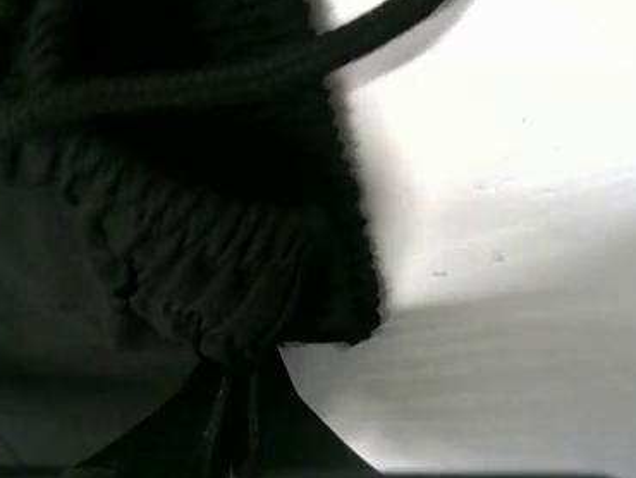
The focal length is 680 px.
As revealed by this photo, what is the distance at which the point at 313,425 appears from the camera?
0.307ft

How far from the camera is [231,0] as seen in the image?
0.362 feet

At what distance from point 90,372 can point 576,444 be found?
11.9 centimetres

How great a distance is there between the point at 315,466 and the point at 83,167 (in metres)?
0.075

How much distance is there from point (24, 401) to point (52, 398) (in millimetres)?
12

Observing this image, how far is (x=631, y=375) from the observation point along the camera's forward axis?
0.107 meters

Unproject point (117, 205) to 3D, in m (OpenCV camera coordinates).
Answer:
(-0.038, -0.006, 0.126)

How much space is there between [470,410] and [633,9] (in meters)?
0.075

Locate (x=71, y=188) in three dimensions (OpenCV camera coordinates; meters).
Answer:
(-0.047, -0.010, 0.127)

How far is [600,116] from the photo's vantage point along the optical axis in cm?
9.2

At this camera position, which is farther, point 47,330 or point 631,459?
point 47,330

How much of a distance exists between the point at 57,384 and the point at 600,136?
15.1 centimetres

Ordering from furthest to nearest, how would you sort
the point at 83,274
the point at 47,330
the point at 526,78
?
the point at 47,330, the point at 83,274, the point at 526,78

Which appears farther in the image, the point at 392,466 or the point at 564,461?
the point at 392,466

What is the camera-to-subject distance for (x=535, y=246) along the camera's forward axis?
0.106 meters

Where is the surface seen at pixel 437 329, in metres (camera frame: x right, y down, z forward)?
(0.022, 0.017, 0.123)

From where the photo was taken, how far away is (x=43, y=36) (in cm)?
11.6

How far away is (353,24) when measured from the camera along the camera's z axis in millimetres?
102

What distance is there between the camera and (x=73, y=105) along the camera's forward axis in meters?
0.116

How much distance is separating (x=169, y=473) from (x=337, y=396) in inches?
2.97

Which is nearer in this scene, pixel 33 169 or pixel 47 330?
pixel 33 169

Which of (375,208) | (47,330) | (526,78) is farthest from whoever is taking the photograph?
(47,330)

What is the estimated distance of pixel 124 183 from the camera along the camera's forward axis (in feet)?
0.405
